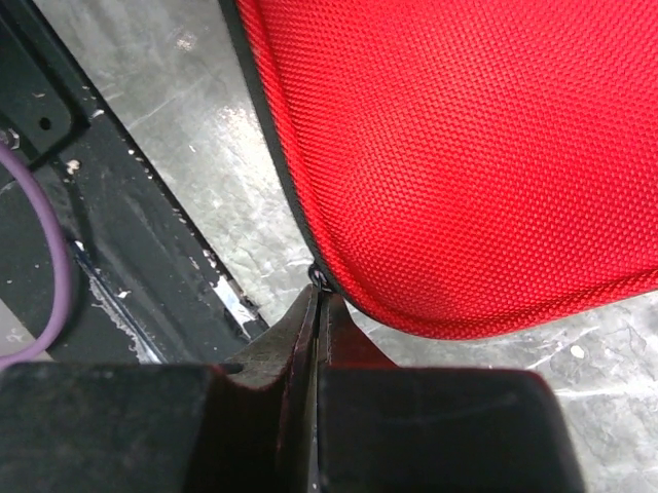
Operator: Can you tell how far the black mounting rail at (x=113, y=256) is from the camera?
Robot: 22.1cm
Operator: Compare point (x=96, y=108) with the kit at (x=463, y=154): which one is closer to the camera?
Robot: the kit at (x=463, y=154)
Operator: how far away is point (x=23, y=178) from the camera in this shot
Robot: 20.4cm
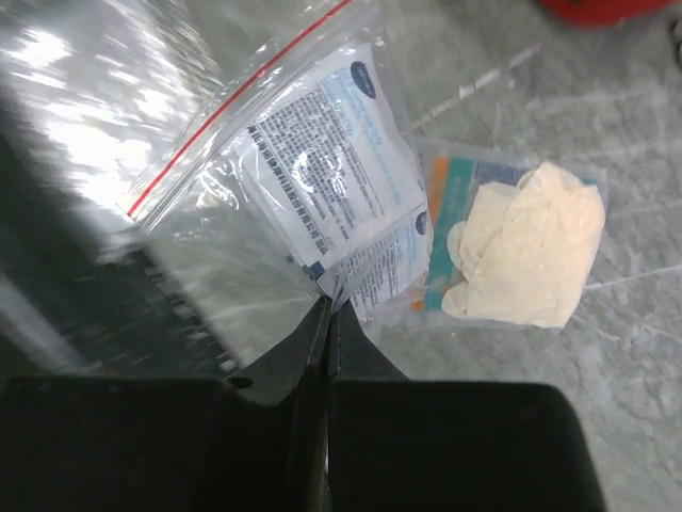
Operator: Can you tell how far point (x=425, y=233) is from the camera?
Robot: 14.7cm
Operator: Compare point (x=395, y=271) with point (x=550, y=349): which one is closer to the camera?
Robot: point (x=395, y=271)
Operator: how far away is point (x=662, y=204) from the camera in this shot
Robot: 23.3cm
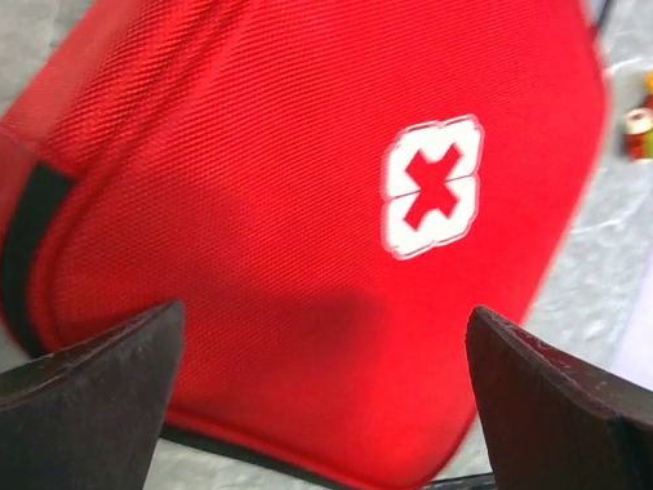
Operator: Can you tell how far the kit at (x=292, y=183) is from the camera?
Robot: 16.4cm
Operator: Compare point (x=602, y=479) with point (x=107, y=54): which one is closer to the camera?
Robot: point (x=602, y=479)
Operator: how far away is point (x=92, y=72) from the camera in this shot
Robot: 12.9cm
